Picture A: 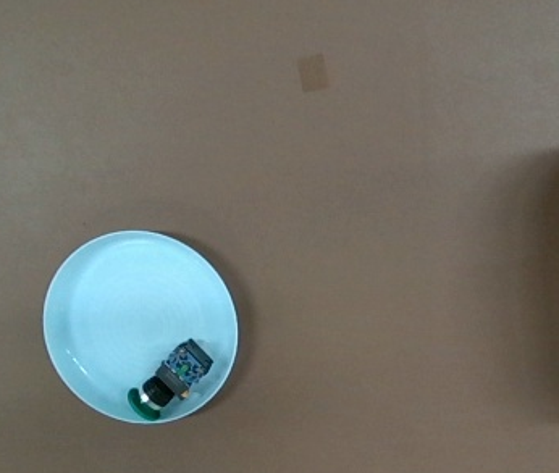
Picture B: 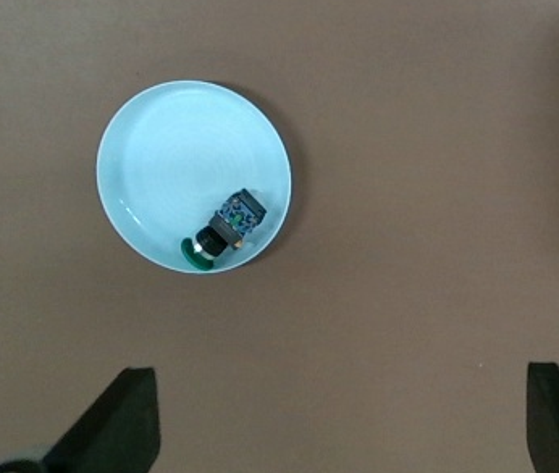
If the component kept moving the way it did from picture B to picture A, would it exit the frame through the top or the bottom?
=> the bottom
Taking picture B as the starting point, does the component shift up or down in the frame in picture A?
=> down
